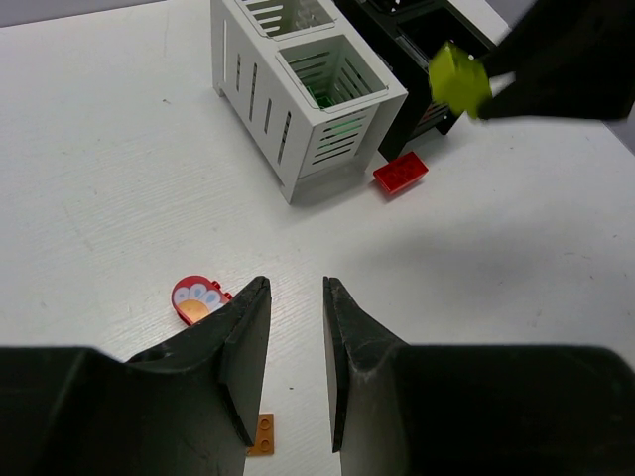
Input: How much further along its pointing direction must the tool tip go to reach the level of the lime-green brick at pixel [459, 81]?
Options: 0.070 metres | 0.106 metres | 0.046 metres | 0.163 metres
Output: 0.163 metres
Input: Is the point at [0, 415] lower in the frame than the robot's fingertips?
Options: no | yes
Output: yes
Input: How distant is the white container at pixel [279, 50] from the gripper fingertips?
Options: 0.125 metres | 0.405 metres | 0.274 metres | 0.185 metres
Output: 0.274 metres
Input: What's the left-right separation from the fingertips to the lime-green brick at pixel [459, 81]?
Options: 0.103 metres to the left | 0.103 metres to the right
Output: 0.103 metres to the right
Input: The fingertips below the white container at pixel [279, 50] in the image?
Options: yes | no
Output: yes
